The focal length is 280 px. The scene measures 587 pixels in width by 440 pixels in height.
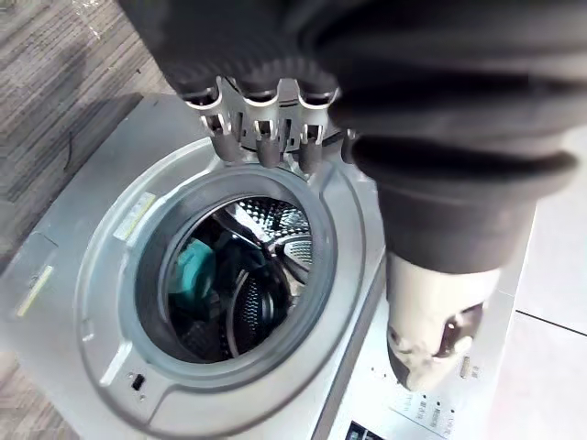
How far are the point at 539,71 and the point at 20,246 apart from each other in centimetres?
72.7

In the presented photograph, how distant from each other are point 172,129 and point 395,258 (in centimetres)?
56.7

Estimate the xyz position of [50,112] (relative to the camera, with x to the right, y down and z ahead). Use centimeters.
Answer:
(-46.0, -21.4, 50.4)

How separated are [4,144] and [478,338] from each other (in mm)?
739

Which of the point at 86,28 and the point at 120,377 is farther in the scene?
the point at 86,28

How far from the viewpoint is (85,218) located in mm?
478

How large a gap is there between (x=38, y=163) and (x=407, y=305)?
2.262 feet

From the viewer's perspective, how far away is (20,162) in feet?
1.597

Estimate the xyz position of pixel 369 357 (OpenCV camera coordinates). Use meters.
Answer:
(0.064, 0.122, 0.260)

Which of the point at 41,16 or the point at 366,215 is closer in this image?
the point at 366,215

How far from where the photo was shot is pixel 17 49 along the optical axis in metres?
0.445

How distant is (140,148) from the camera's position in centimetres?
52.6

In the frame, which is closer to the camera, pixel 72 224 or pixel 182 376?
pixel 182 376

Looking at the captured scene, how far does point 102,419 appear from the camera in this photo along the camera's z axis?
1.041ft

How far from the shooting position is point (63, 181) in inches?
21.58

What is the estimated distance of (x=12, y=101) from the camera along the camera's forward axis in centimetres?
45.7

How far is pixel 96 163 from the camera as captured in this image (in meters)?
0.545
